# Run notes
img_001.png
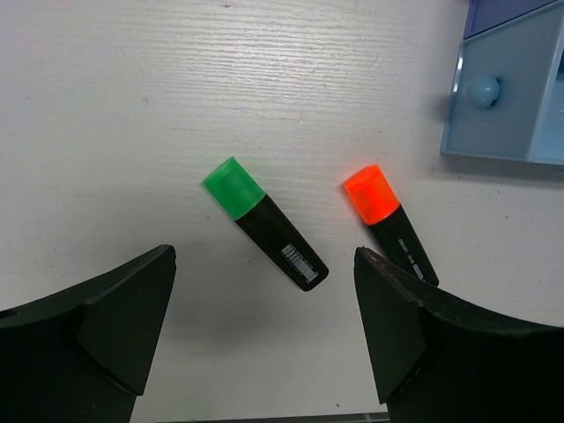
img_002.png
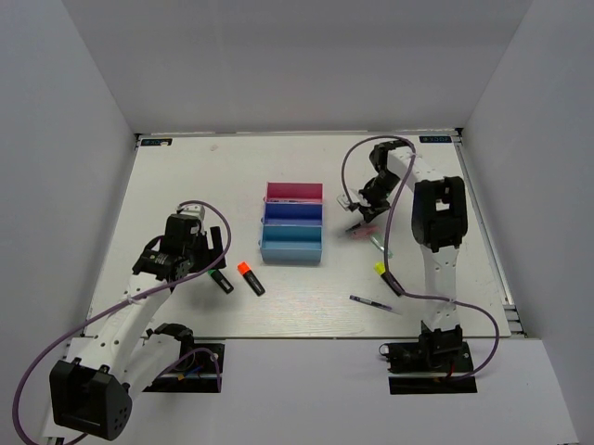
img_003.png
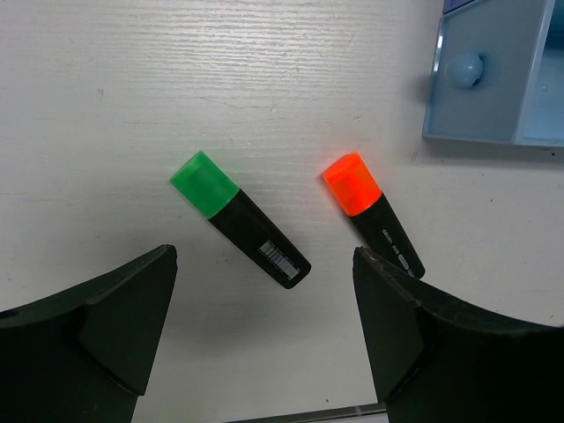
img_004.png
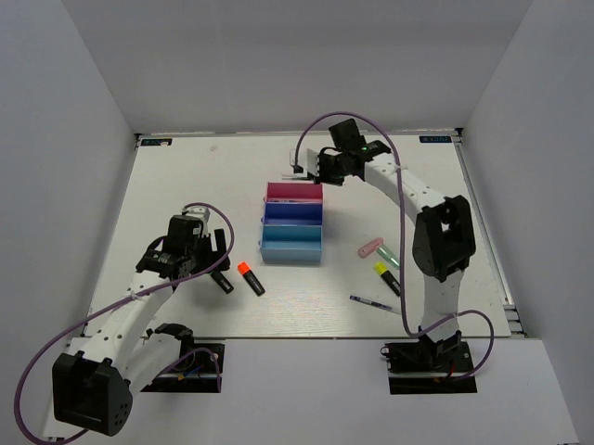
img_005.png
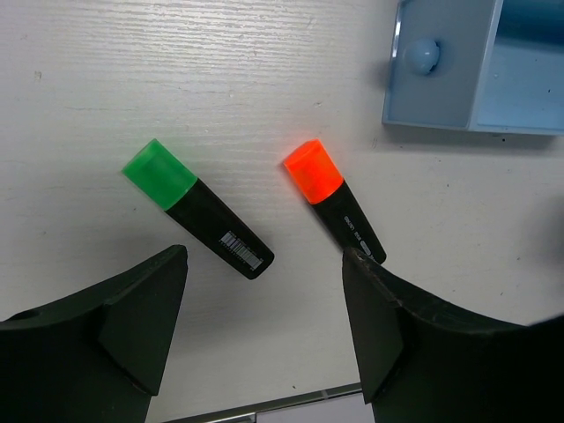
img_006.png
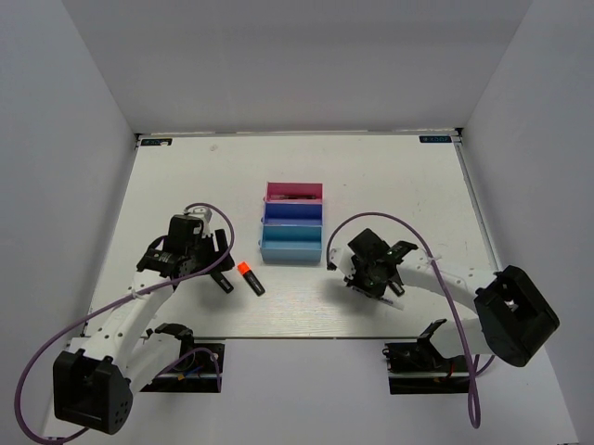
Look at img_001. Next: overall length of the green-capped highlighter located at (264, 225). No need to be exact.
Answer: 10 cm
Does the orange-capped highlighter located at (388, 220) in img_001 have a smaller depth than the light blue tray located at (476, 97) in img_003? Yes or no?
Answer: no
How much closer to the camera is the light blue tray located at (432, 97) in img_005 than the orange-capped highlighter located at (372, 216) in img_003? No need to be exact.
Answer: 3 cm
